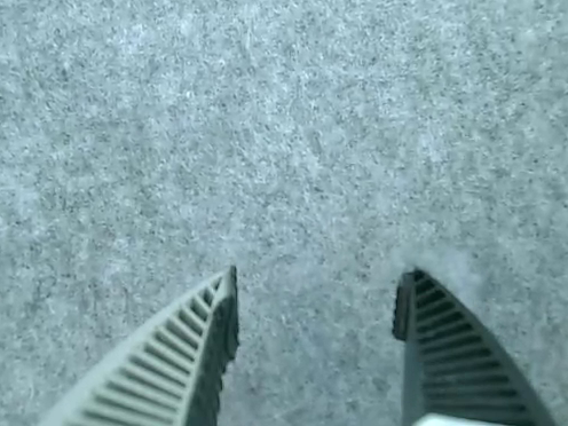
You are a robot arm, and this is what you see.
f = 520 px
Query: What is the depth value of the spot at pixel column 292, row 403?
A: 18.0 cm
B: 9.7 cm
Result: A
Query: is the spot at pixel column 191, row 126 nearer to camera compared to the spot at pixel column 509, row 415
A: Yes
B: No
Result: B
Query: Which is the more faraway one, the spot at pixel column 309, row 334 or the spot at pixel column 438, row 293?
A: the spot at pixel column 309, row 334
B: the spot at pixel column 438, row 293
Result: A
Query: distance camera the spot at pixel column 175, row 424
A: 8.0 cm
B: 82.0 cm
C: 37.7 cm
D: 17.4 cm
Result: A
Query: Using depth, how far is the spot at pixel column 168, row 34 from the spot at pixel column 509, row 415?
A: 27.5 cm
B: 8.3 cm
C: 50.3 cm
D: 15.1 cm
Result: D
Query: Tell me the distance from the viewpoint to the spot at pixel column 168, row 34.
A: 17.5 cm
B: 84.7 cm
C: 38.6 cm
Result: A
Query: Based on this photo, what's the distance between the spot at pixel column 438, row 293 and the spot at pixel column 309, row 334?
A: 3.3 cm
B: 4.8 cm
C: 2.2 cm
D: 7.0 cm
Result: D
